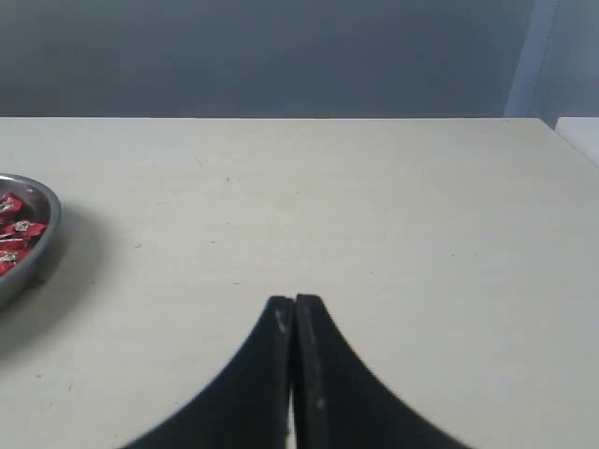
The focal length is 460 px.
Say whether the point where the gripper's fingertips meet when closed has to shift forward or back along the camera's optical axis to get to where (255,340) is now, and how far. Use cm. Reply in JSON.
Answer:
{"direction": "back", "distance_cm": 2.9}

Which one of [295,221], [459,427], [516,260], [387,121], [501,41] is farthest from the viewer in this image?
[501,41]

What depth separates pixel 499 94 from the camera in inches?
31.96

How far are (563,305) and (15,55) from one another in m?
0.795

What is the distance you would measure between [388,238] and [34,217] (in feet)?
1.086

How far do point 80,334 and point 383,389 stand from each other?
0.320 meters

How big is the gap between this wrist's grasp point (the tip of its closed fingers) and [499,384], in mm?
239

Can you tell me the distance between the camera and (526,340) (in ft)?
1.086

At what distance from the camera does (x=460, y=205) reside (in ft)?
1.548

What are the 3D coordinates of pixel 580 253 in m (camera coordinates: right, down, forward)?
(0.248, 0.042, 0.409)

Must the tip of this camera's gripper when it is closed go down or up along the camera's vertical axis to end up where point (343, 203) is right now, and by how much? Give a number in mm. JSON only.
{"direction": "up", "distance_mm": 34}

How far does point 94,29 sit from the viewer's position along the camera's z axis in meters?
0.705

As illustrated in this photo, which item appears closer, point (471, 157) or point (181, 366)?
point (181, 366)

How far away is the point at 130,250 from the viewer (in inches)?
16.43

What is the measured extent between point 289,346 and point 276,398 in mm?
19

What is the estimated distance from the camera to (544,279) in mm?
383

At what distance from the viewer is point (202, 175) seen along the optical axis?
0.525m

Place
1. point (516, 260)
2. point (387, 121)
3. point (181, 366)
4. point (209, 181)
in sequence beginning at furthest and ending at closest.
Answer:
point (387, 121) > point (209, 181) > point (516, 260) > point (181, 366)

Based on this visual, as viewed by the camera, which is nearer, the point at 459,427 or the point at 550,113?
the point at 459,427

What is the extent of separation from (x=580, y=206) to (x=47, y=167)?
22.99 inches

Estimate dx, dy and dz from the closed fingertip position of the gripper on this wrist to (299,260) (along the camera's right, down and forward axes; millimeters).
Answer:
(1, 16, 283)

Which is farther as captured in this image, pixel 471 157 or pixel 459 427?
pixel 471 157

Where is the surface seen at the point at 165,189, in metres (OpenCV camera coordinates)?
(-0.144, -0.017, 0.502)

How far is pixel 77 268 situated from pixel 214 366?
165 millimetres

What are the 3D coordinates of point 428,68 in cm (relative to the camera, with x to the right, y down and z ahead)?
(21.6, -22.8, 77.3)

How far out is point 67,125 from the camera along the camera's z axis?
639 millimetres

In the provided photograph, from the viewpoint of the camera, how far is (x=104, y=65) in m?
0.733
